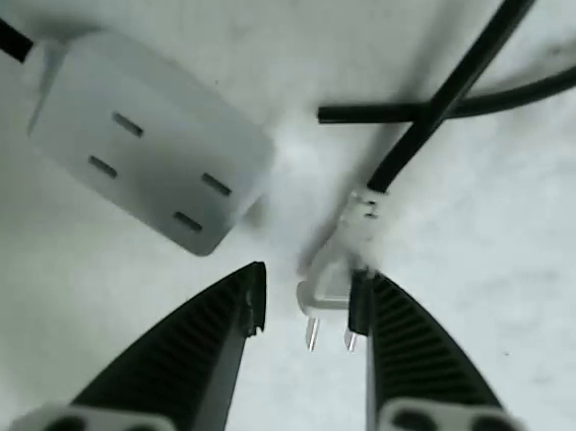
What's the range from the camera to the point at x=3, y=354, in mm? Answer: 158 mm.
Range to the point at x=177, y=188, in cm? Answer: 10.5 cm.
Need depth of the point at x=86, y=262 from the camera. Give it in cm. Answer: 13.3 cm.
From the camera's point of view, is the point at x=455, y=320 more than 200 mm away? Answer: No.
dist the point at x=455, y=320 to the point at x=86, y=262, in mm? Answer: 109 mm.
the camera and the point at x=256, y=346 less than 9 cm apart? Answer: No.
